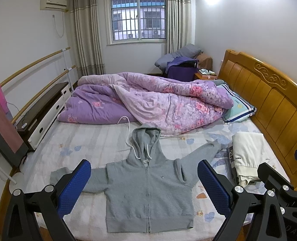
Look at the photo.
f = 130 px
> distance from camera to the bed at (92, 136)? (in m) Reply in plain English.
The bed at (92, 136) is at a depth of 0.987 m.
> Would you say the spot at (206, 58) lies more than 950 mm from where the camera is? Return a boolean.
True
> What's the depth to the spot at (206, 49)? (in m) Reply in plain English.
The spot at (206, 49) sits 2.306 m from the camera.
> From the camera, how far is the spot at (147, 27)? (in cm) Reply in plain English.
The spot at (147, 27) is at a depth of 305.7 cm.
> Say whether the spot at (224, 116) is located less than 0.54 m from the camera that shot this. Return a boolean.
False
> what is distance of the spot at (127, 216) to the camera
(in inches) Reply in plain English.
Along the camera's viewing axis, the spot at (127, 216) is 17.8 in out.
